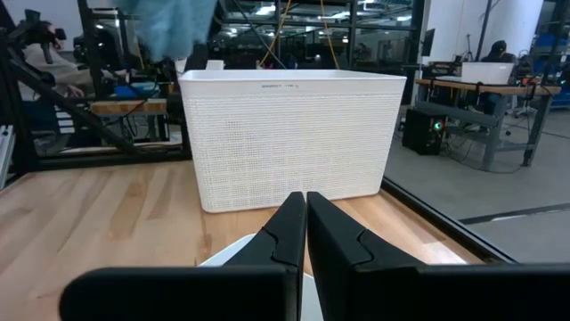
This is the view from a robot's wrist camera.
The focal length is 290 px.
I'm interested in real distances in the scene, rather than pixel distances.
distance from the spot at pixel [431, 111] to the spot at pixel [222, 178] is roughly 353 centimeters
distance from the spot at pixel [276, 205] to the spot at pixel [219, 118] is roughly 18 centimeters
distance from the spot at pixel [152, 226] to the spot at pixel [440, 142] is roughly 364 centimeters
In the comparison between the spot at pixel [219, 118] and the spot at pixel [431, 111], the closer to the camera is the spot at pixel [219, 118].
